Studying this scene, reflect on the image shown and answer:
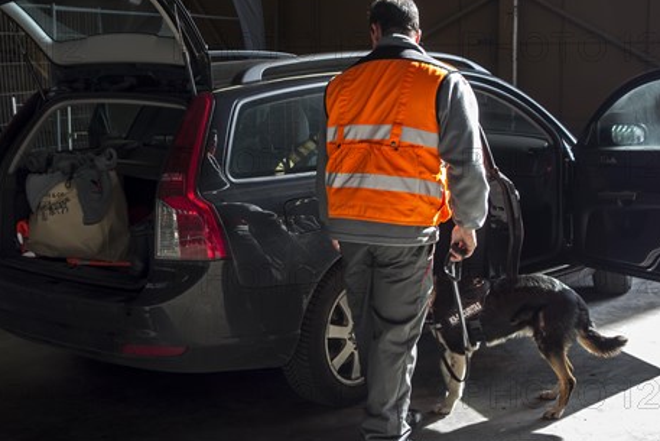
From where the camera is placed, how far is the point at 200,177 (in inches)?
143

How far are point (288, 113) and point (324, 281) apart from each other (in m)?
0.76

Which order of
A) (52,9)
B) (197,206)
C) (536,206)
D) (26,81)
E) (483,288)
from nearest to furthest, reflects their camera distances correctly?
(197,206)
(483,288)
(536,206)
(52,9)
(26,81)

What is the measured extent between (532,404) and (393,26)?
6.22 feet

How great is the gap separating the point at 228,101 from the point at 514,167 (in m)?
2.02

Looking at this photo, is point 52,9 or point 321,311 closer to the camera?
point 321,311

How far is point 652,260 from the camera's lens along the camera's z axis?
4748 mm

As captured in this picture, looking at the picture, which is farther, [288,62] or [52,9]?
[52,9]

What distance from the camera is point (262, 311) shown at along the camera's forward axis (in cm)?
373

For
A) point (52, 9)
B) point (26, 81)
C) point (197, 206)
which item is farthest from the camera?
point (26, 81)

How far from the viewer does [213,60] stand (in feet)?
15.1

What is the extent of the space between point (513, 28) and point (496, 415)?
1042 cm

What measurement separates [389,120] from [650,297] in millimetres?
3314

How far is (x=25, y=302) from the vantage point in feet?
13.1

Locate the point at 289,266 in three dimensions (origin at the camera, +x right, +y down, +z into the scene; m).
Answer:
(-0.17, 0.19, 3.79)

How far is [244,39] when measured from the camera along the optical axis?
1365cm

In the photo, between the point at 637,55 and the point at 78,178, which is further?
the point at 637,55

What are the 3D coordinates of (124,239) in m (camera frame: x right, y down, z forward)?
(-0.94, 0.09, 4.18)

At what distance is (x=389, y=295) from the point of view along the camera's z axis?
3413mm

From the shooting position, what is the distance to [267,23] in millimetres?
15056

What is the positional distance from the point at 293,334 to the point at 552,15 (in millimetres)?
11041

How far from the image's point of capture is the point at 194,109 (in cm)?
375

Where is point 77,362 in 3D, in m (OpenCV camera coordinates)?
(-1.34, 0.75, 4.82)
